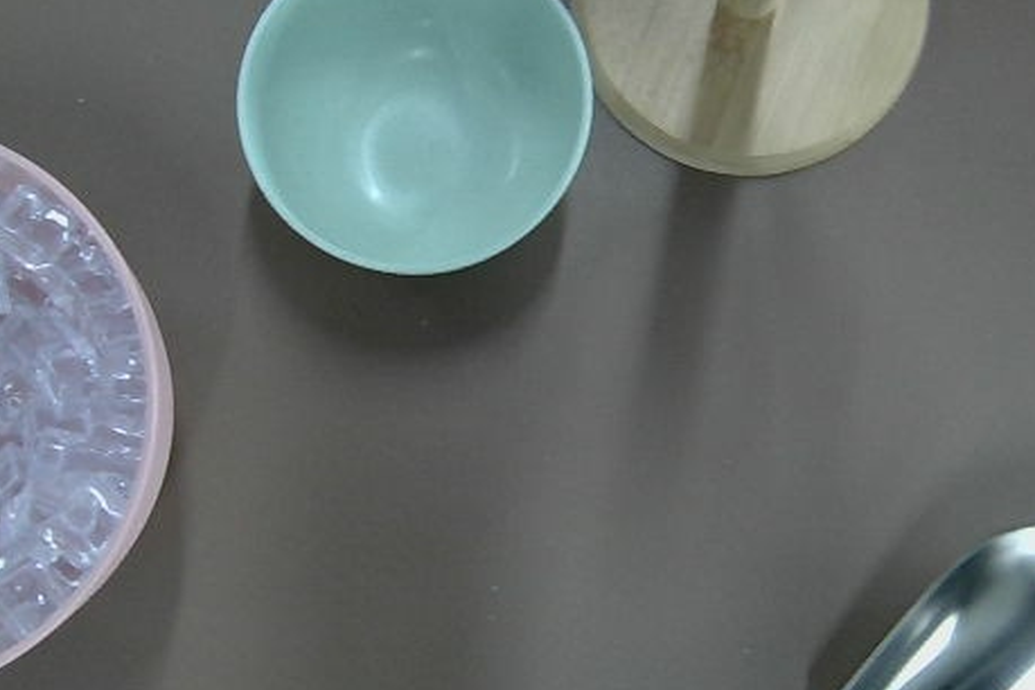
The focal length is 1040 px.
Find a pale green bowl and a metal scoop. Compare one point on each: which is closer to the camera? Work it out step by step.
Pale green bowl: pixel (413, 98), depth ≈ 44.3 cm
Metal scoop: pixel (1006, 682), depth ≈ 39.7 cm
Depths: 39.7 < 44.3
Answer: metal scoop
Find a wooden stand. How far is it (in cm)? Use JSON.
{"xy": [752, 19], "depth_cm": 43.5}
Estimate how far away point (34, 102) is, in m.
0.458
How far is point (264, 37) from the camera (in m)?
0.400
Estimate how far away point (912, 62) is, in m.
0.434
